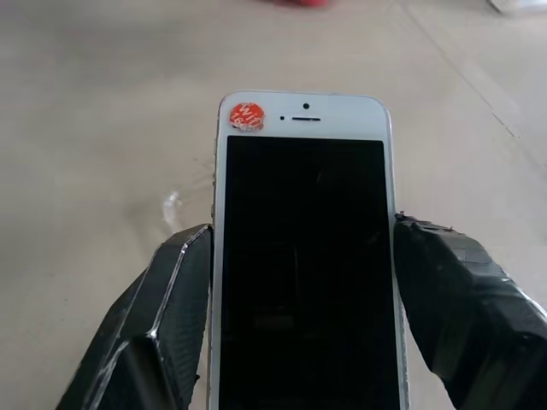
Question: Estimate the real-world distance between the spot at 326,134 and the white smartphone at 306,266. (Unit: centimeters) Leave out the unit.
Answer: 4.4

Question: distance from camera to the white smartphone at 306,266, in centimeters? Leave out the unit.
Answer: 9.8

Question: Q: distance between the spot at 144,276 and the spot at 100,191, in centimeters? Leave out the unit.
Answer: 12.1

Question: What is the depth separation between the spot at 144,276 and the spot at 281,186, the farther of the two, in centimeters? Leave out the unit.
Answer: 3.6

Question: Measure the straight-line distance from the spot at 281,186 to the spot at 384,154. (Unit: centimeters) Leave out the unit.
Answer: 3.5

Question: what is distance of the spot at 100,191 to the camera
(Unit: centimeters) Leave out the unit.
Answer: 17.2

